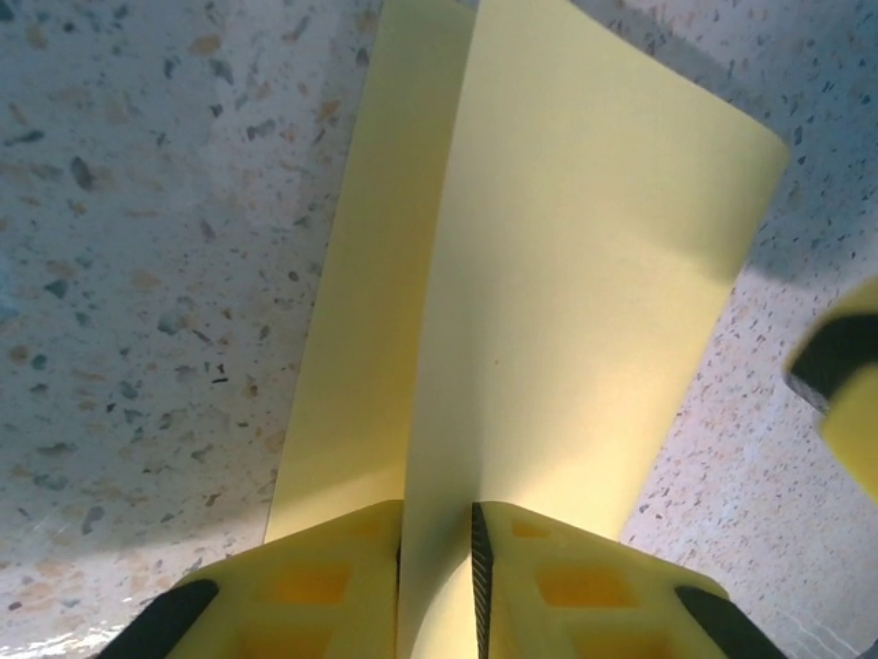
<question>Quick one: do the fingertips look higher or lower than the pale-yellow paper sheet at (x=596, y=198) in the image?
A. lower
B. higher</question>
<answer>A</answer>
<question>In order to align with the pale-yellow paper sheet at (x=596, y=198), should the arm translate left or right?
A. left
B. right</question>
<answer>B</answer>
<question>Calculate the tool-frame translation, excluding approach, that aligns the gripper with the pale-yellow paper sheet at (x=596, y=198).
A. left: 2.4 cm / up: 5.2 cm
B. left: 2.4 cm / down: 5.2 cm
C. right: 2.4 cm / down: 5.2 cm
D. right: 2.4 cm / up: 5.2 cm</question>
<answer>D</answer>
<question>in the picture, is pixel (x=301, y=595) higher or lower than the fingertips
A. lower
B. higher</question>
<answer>A</answer>
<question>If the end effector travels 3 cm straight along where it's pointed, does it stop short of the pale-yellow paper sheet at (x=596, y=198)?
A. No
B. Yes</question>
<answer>A</answer>
